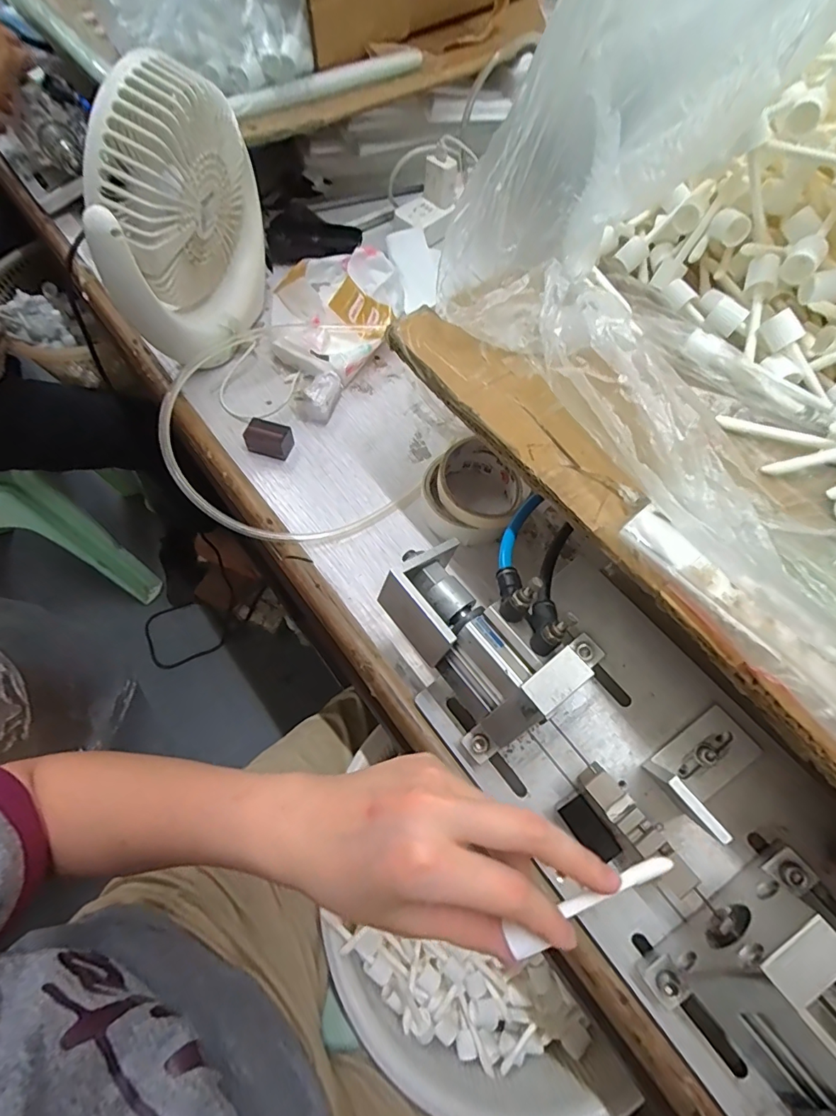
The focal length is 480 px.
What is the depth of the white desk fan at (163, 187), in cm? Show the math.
Endpoints: (146, 47), (186, 364)
True span ≈ 28.5 cm
Span in pixels = √((186 - 146)² + (364 - 47)²) = 320 px
Depth = focal length · true span / span in pixels = 480 · 28.5 / 320 = 42.8 cm
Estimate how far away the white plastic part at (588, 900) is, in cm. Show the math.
Endpoints: (506, 944), (672, 868)
True span ≈ 8.3 cm
Span in pixels = √((672 - 506)² + (944 - 868)²) = 183 px
Depth = focal length · true span / span in pixels = 480 · 8.3 / 183 = 21.8 cm
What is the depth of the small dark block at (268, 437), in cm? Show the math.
Endpoints: (243, 432), (293, 446)
True span ≈ 4.9 cm
Span in pixels = √((293 - 243)² + (446 - 432)²) = 52 px
Depth = focal length · true span / span in pixels = 480 · 4.9 / 52 = 45.2 cm
